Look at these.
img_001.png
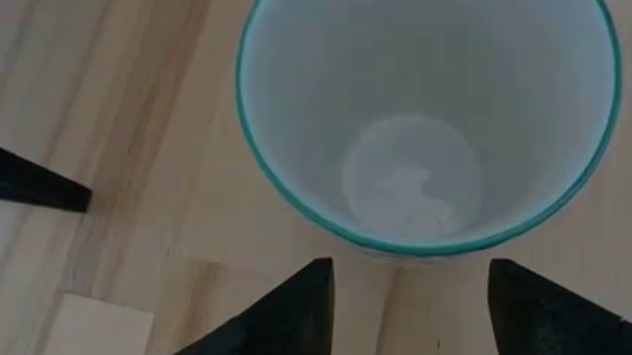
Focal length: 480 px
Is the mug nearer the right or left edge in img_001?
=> Right
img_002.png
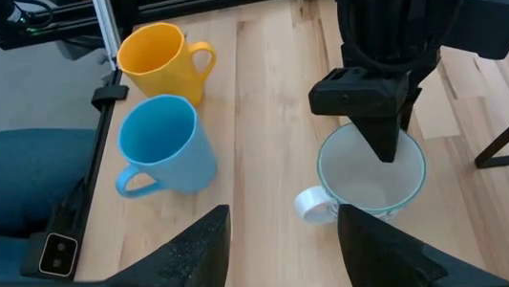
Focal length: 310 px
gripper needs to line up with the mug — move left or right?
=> Right
